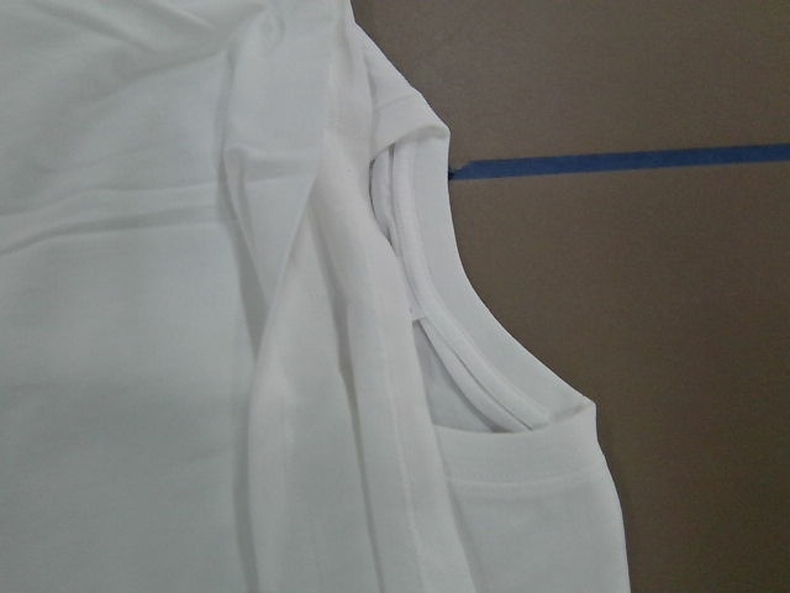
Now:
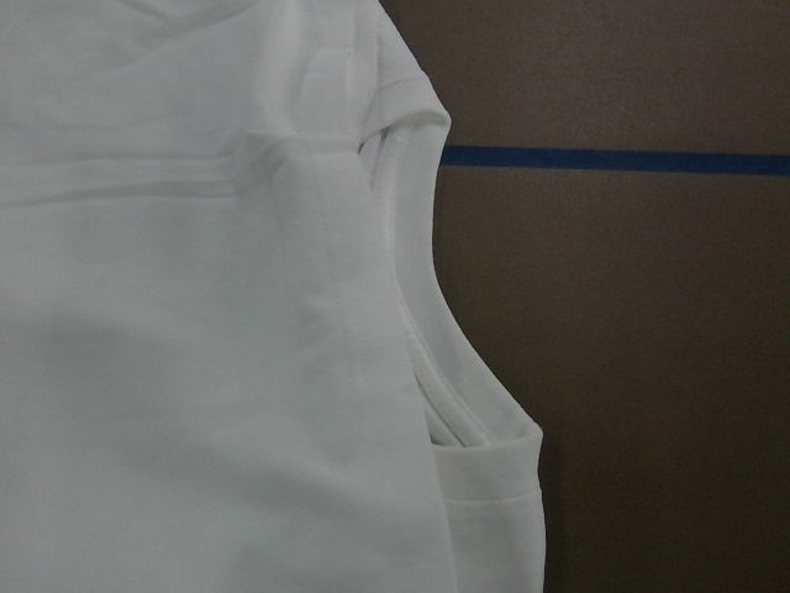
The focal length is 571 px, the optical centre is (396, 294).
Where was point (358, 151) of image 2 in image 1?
[370, 168]
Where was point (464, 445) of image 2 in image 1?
[530, 428]
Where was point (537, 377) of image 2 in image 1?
[574, 356]
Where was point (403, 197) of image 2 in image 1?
[422, 208]
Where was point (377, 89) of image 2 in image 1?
[374, 108]
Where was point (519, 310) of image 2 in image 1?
[546, 300]
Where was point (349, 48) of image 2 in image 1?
[339, 70]
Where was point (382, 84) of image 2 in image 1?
[378, 103]
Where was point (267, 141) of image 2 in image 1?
[277, 165]
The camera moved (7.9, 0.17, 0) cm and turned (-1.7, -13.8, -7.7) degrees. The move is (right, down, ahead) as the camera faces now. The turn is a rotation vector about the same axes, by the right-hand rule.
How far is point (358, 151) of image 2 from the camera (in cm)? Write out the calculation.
Same point in image 1: (370, 168)
Lens distortion: small
With the camera's turn undone = (370, 168) rotated by (1.7, 13.8, 7.7) degrees = (528, 154)
Disparity in x = 528 − 358 = 170 px
Pixels from centre = 528 − 396 = 132 px
Depth = (focal length × move right − pixels from centre × move ahead) / disparity = (571 × 7.9 − 132 × 0) / 170 = (4510.9 − 0) / 170 = 4510.9 / 170 = 26.5 cm
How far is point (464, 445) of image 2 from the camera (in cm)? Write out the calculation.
Same point in image 1: (530, 428)
Lens distortion: small
With the camera's turn undone = (530, 428) rotated by (1.7, 13.8, 7.7) degrees = (664, 449)
Disparity in x = 664 − 464 = 200 px
Pixels from centre = 664 − 396 = 268 px
Depth = (focal length × move right − pixels from centre × move ahead) / disparity = (571 × 7.9 − 268 × 0) / 200 = (4510.9 − 0) / 200 = 4510.9 / 200 = 22.6 cm
